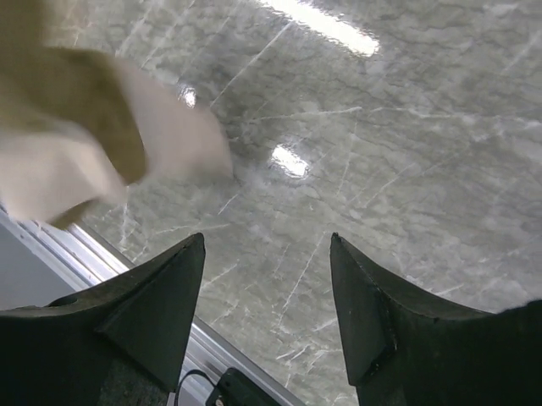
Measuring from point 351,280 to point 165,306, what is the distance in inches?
2.26

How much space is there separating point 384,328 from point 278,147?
8.59 inches

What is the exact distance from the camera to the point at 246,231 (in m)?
0.307

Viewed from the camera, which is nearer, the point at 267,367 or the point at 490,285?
the point at 490,285

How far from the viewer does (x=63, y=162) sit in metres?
0.178

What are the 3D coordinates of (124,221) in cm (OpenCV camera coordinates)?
(-17.1, 2.2, 36.8)

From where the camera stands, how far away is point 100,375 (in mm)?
66

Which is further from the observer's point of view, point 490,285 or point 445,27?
point 490,285

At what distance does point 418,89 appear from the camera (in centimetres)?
22.7

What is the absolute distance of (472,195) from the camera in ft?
0.751

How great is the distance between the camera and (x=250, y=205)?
300mm

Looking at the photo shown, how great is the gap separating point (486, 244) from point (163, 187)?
11.20 inches

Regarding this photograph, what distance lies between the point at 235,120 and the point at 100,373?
0.801 ft

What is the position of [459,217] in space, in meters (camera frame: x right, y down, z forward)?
(0.129, 0.012, 0.235)

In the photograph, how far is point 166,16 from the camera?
290 millimetres

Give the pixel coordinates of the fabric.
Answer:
[77, 139]

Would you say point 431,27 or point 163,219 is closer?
point 431,27

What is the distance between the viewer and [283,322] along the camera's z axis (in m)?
0.315
